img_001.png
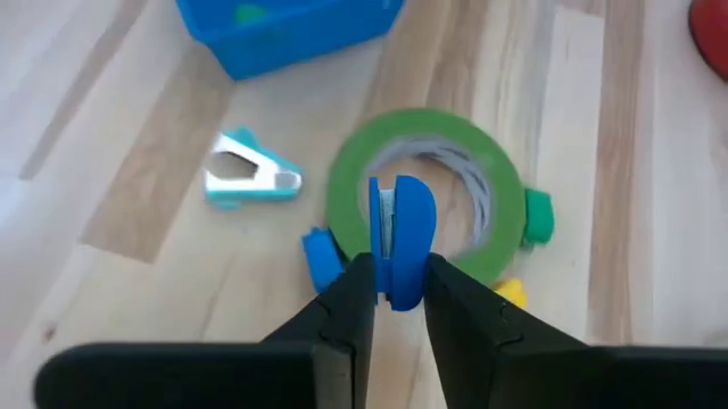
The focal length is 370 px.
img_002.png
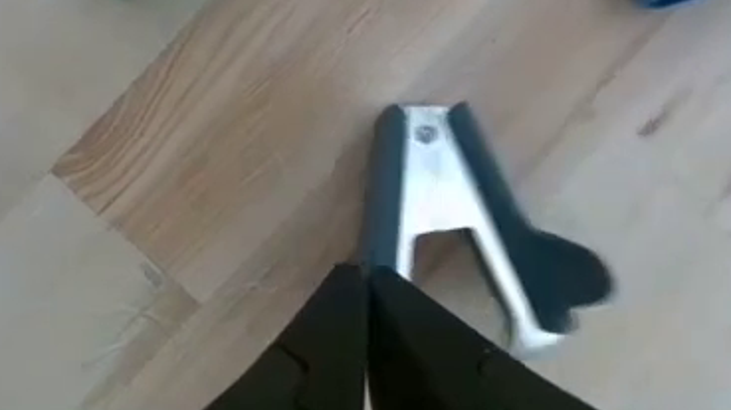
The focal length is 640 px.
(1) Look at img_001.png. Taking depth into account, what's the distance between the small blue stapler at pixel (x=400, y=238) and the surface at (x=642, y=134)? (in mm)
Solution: Approximately 271 mm.
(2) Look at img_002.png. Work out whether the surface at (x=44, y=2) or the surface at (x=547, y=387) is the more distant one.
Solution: The surface at (x=44, y=2).
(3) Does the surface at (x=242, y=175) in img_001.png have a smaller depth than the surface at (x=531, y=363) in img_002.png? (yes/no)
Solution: No.
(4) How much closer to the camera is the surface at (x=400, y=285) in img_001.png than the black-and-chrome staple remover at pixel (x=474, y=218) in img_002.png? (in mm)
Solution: 31 mm.
